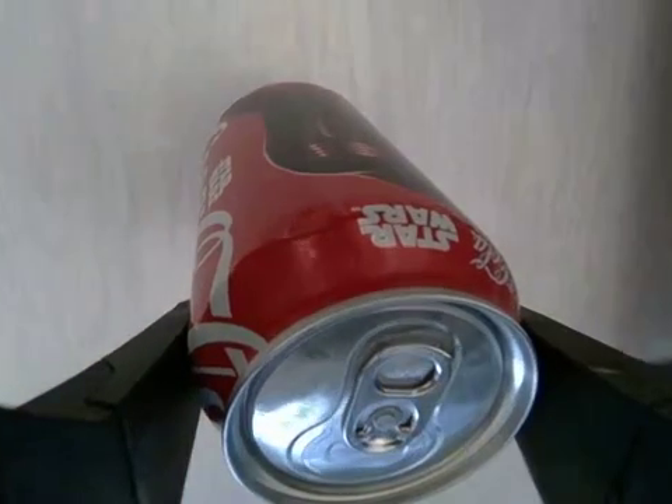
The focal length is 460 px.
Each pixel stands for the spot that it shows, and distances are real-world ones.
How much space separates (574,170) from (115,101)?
203mm

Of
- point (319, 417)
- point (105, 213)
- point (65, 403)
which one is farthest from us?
point (105, 213)

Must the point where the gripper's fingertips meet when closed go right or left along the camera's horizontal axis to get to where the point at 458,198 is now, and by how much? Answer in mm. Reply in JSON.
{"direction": "right", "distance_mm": 52}

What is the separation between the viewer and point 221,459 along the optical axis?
22.4 centimetres

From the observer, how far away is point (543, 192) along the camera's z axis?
21.9 cm

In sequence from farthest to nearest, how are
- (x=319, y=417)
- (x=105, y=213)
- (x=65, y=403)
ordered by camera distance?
1. (x=105, y=213)
2. (x=319, y=417)
3. (x=65, y=403)

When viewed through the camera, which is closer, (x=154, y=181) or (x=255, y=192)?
(x=255, y=192)

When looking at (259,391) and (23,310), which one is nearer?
(259,391)

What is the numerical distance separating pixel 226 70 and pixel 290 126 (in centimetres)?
7.5

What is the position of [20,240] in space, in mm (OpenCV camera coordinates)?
(-127, -5, 172)

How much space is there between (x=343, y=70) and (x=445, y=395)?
140 mm

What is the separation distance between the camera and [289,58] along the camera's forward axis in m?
0.18

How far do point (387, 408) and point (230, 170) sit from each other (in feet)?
0.21

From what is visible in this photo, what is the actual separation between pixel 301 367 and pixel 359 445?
0.075 feet

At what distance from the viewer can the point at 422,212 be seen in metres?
0.08

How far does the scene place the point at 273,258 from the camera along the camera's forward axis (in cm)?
7.3

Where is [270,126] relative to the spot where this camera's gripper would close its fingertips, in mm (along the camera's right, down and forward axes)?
(-21, -51, 9)

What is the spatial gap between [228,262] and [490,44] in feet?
0.55

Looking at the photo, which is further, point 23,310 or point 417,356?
point 23,310

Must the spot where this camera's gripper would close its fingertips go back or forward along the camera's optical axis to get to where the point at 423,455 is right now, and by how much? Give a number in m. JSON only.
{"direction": "back", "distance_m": 0.020}

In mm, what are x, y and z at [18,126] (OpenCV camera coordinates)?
(-119, -47, 161)

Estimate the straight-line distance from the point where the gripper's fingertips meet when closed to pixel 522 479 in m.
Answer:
0.23

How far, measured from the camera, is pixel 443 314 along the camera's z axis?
7.6 centimetres

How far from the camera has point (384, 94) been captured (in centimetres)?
18.9

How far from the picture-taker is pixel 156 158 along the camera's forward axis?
6.91 inches

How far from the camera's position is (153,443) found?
0.231 feet

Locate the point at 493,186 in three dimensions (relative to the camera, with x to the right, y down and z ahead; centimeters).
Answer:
(7.2, -3.0, 21.3)
